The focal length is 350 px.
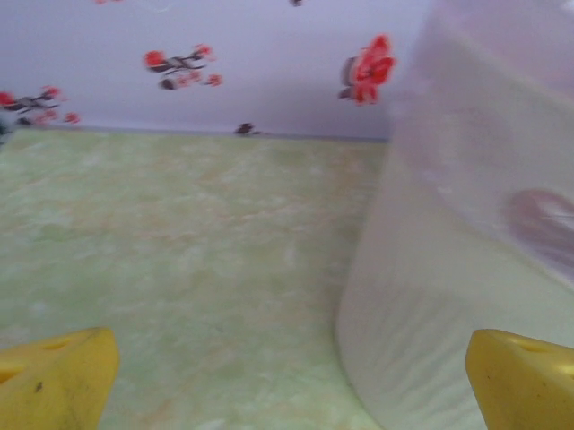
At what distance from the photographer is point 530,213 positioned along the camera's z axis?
13.3 centimetres

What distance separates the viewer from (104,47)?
50.6 centimetres

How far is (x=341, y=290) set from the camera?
0.406 m

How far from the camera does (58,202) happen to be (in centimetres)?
44.0

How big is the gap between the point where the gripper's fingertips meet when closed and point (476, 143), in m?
0.109

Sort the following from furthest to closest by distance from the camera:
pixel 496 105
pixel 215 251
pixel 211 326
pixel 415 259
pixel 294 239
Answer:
pixel 294 239, pixel 215 251, pixel 211 326, pixel 415 259, pixel 496 105

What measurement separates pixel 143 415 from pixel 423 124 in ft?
1.007

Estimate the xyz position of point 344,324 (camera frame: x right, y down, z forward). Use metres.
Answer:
(0.054, 0.102, 0.327)

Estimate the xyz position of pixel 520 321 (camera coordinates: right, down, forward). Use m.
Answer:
(0.104, 0.047, 0.155)

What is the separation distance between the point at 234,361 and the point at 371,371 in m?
0.129

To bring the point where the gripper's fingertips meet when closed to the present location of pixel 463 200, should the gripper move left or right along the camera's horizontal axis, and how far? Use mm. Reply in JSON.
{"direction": "right", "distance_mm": 77}

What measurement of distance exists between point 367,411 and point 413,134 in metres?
0.260

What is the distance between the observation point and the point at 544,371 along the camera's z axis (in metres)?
0.067

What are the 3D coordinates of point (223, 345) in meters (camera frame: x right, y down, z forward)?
(-0.062, 0.128, 0.343)

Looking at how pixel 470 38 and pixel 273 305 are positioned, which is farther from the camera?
pixel 273 305

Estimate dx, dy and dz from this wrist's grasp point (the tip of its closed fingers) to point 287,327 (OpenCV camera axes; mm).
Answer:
(-1, 87, 269)

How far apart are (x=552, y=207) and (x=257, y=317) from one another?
11.60 inches

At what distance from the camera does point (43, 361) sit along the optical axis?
0.071 meters

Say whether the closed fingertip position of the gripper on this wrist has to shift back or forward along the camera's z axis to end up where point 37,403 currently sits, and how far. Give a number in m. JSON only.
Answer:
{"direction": "back", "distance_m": 0.029}

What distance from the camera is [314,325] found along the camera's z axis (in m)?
0.370

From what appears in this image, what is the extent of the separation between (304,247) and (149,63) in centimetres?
36.6

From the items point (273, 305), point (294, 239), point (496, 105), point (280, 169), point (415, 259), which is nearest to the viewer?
point (496, 105)

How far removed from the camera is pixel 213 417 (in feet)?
0.975

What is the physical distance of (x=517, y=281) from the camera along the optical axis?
147mm

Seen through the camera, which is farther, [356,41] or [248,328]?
[356,41]

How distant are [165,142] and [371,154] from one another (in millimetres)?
344

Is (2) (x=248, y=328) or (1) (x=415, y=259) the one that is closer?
(1) (x=415, y=259)
